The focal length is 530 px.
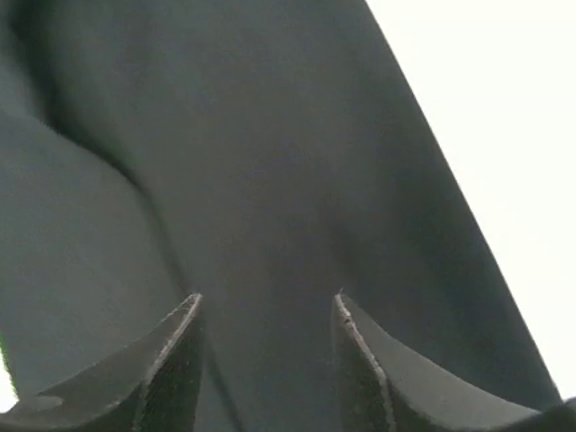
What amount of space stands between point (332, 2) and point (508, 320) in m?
0.13

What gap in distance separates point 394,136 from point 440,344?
8.0 centimetres

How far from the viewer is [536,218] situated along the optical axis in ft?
0.60

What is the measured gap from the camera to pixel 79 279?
0.26 meters

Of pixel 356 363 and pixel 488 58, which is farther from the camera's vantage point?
pixel 488 58

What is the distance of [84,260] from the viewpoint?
253 millimetres

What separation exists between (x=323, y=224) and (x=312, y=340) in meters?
0.05

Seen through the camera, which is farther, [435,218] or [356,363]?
[435,218]

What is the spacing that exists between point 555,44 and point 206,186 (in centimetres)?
14.0

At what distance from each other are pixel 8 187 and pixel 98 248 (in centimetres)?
6.3

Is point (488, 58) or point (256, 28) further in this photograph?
point (256, 28)

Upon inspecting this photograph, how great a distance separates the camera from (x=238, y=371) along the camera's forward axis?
0.23 m

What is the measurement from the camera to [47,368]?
26.9 centimetres

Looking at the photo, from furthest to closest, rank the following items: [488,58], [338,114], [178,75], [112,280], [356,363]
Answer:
[112,280] > [178,75] > [338,114] > [488,58] > [356,363]

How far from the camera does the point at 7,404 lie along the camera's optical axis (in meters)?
0.28

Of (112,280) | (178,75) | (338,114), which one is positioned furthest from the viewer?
(112,280)

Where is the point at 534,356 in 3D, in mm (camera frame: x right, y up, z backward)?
(87, -50, -186)

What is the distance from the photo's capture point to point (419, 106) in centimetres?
19.2

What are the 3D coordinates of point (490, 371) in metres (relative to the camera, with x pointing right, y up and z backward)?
(0.074, -0.057, -0.191)

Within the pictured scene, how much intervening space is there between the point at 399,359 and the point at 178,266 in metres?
0.15

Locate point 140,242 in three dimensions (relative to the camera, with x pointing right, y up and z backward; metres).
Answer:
(-0.068, -0.012, -0.241)

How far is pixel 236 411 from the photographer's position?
0.758ft

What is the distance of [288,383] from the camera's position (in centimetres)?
22.1
